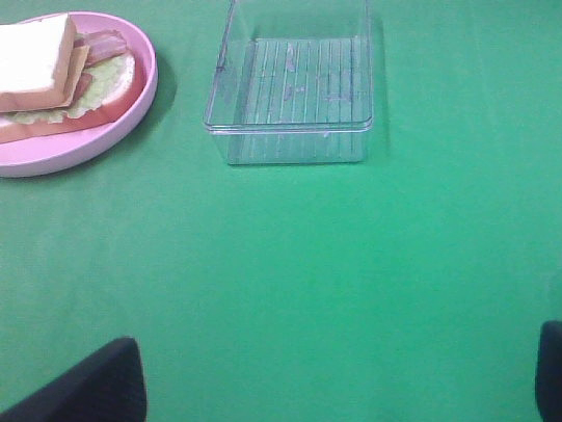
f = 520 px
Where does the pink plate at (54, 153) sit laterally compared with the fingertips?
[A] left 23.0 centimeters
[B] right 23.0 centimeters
[A] left 23.0 centimeters
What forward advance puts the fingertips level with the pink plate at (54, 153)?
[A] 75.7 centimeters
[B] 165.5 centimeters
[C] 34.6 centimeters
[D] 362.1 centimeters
[C] 34.6 centimeters
